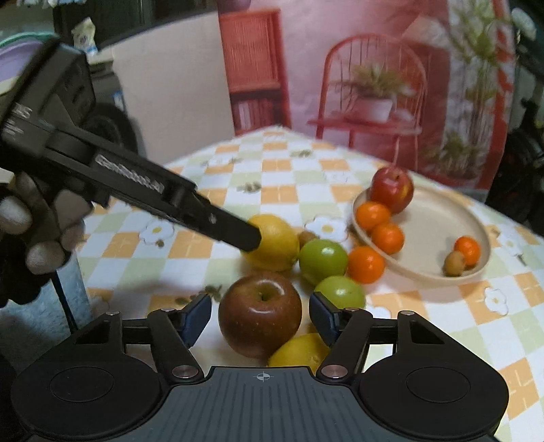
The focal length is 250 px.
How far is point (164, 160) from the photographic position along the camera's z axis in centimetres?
133.8

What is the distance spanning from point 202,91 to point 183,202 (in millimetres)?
1214

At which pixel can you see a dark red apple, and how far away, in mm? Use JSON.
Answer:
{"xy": [260, 313], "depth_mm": 161}

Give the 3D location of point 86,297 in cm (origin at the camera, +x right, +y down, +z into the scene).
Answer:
(-21.5, 7.4, 25.6)

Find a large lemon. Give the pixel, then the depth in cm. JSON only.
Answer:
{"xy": [277, 243], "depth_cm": 23.5}

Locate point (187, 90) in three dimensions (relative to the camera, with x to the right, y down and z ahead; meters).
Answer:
(-0.362, -0.732, 1.081)

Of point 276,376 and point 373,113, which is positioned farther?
point 373,113

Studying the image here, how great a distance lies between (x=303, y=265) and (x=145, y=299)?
169mm

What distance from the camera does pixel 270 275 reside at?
0.618ft

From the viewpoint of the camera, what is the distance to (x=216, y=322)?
8.79 inches

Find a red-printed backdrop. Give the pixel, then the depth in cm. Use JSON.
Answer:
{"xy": [374, 68], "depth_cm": 67.8}

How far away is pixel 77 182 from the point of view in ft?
0.412

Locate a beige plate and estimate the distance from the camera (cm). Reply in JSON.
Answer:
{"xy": [439, 211], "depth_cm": 30.6}

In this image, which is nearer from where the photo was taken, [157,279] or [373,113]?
[157,279]

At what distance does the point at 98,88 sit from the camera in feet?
3.079

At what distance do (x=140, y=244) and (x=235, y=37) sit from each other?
77.8 centimetres

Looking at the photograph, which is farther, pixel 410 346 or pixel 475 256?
pixel 475 256

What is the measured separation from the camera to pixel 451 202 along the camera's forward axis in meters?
0.296

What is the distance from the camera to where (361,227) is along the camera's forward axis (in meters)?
0.286

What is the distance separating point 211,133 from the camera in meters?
1.219

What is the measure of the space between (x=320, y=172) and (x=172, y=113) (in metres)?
1.062
